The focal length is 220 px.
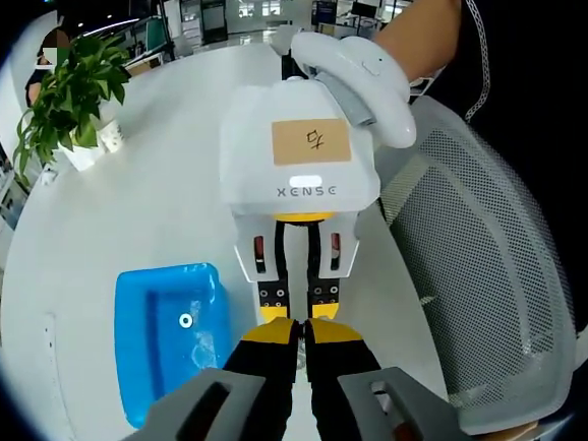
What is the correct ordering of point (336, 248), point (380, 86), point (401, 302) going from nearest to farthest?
1. point (380, 86)
2. point (336, 248)
3. point (401, 302)

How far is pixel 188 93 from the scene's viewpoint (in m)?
0.540

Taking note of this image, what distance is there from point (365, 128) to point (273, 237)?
0.092m

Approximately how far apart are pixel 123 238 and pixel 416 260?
16.79 inches

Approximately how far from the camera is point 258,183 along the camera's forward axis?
69mm

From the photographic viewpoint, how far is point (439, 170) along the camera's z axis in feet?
0.765

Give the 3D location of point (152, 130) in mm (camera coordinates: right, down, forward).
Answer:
(-356, -225, 418)

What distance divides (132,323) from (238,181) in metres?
0.215

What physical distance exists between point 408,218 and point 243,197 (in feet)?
0.908

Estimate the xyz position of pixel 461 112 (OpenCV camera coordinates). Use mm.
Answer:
(201, -133, 176)

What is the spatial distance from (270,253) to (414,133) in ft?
0.376

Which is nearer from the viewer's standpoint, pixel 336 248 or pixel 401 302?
pixel 336 248

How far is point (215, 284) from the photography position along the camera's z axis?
0.177 meters

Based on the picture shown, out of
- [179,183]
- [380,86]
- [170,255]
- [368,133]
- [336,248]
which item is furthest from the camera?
[179,183]

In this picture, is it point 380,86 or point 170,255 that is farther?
point 170,255

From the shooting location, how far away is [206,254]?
0.794 ft

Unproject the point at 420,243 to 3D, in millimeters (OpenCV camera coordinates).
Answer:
(172, 31, 256)

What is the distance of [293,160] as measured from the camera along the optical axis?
6.7cm

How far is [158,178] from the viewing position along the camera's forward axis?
1.042 ft

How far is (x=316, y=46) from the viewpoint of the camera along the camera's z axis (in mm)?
59

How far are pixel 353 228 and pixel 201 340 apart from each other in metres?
0.184

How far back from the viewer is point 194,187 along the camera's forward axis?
30.3 cm
